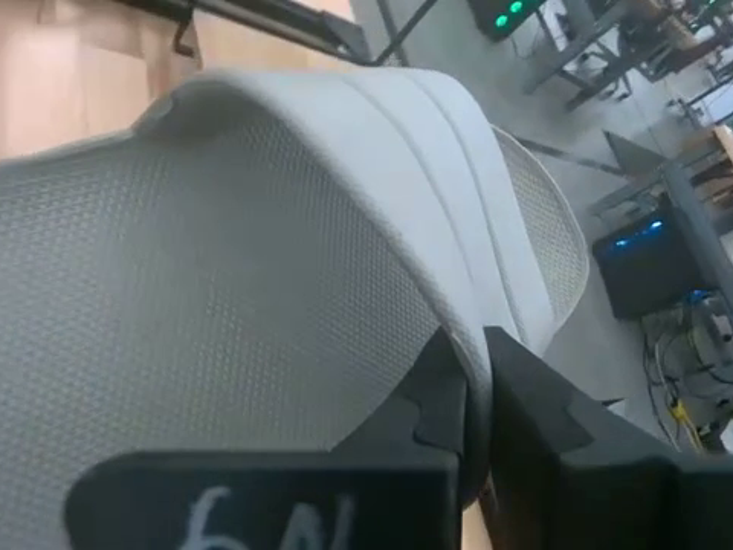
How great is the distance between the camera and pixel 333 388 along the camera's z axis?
135 millimetres

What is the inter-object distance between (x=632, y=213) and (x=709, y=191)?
0.43 metres

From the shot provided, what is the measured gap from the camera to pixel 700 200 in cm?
258.1

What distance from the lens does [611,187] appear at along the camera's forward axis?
3.36m

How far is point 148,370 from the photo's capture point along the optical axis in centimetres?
13.0

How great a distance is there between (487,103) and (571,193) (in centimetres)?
75.5

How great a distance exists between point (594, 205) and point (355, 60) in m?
2.81

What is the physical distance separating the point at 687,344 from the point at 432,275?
3.37 m

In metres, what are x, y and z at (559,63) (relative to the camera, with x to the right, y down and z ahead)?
(1.246, -1.365, 3.085)

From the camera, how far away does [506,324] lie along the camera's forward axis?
0.12 m

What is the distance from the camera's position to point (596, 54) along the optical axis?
339.4 cm

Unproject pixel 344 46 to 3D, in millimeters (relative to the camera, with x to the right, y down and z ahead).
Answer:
(-25, -266, 581)

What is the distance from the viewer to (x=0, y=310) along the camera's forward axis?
0.12 m

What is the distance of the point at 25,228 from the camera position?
0.12 metres

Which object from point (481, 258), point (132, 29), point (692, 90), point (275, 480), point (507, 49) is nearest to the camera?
point (275, 480)

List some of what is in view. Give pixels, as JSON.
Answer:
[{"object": "strap", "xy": [513, 199]}]

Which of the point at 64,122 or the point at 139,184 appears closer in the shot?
the point at 139,184

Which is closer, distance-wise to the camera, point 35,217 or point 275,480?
point 275,480
